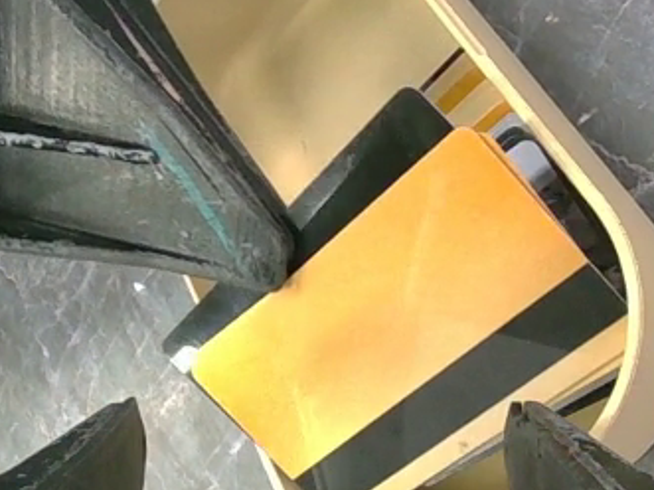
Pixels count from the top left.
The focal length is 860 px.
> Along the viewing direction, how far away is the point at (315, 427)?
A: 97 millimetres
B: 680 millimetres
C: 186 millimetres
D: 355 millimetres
C
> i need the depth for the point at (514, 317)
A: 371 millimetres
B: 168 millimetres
B
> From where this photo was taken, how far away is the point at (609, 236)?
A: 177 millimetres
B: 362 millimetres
A
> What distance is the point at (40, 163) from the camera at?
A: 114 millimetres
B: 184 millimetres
B
